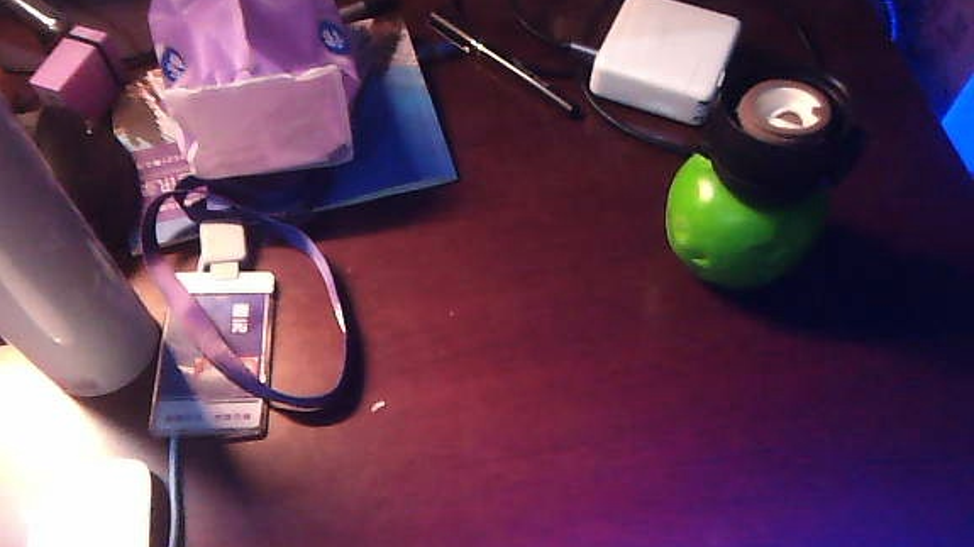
Prompt: What would you say the width of the power adapter seen at (663, 56) is? Measure in centimeters. Leave out the unit.
Response: 8.0

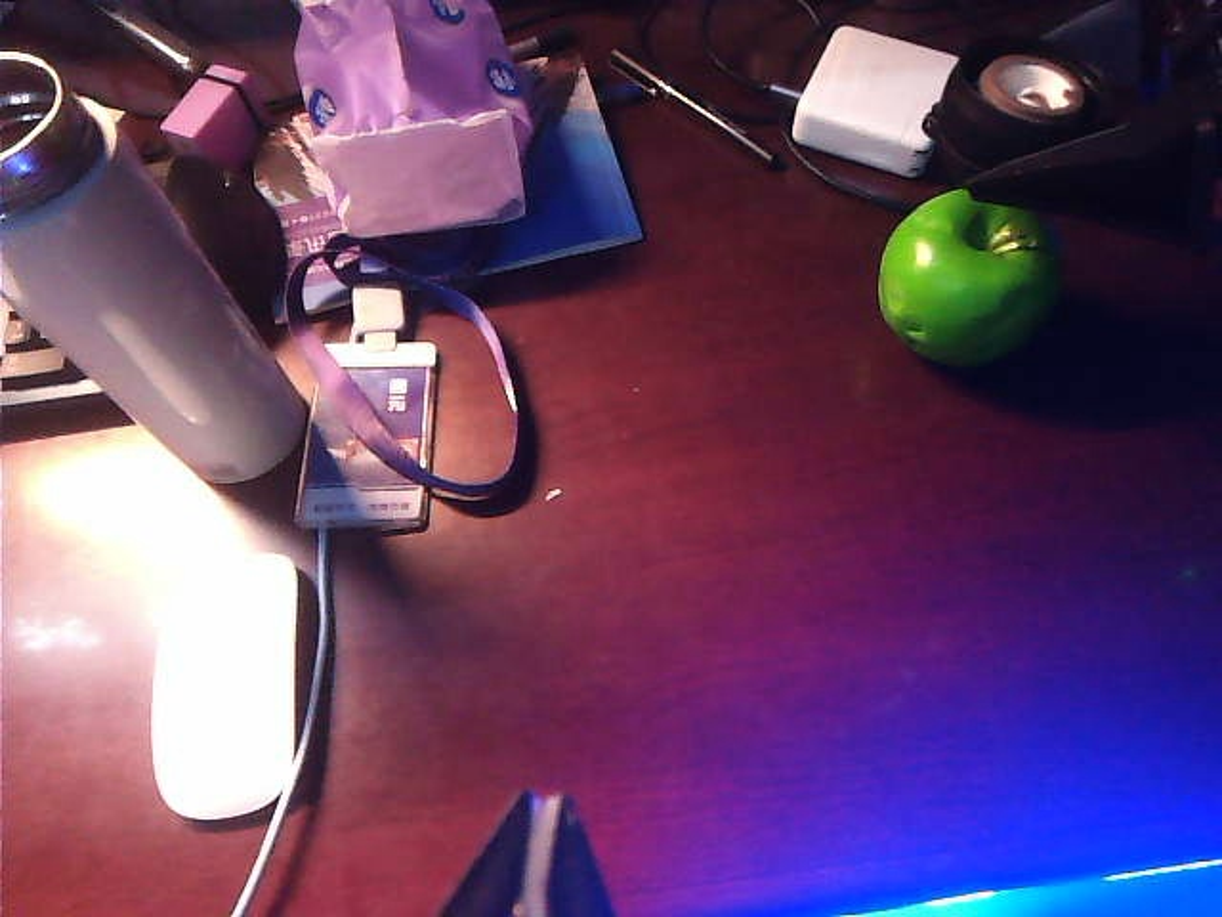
Prompt: What would you say the width of the computer mouse seen at (226, 639) is? Measure in centimeters. Leave out the unit.
Response: 6.0

